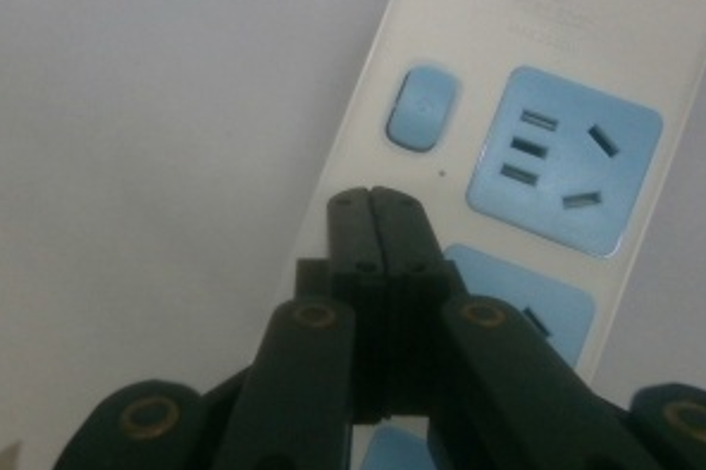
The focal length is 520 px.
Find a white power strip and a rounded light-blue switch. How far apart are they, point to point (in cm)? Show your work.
White power strip: at (516, 120), depth ≈ 11.5 cm
Rounded light-blue switch: at (423, 103), depth ≈ 11.6 cm
Difference in the image plane ≈ 2.1 cm
Depth difference = 11.6 − 11.5 = 0.1 cm
Total distance = √(difference in the image plane² + depth difference²) = √(2.1² + 0.1²) = 2.1 cm
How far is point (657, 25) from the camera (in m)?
0.114
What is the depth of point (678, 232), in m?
0.140
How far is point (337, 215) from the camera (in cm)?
8.9
